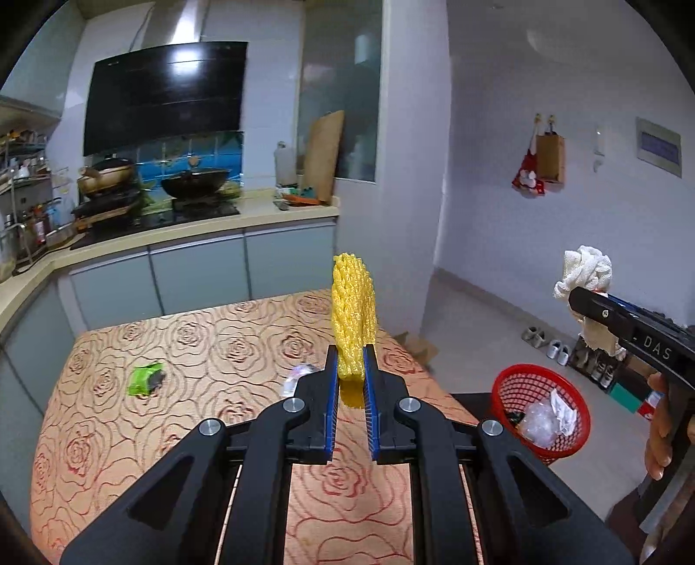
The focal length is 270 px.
Need the camera-distance difference: point column 381, row 505 minus point column 289, row 416.
=> Approximately 0.13m
Need the camera-distance difference: point column 245, row 167 minus point column 310, row 316.
=> Approximately 0.75m
Need the camera-distance difference: point column 529, row 250 minus point column 565, row 233.
=> Approximately 0.29m
How far is point column 529, row 250 away from point column 289, row 416?
=> Approximately 2.09m
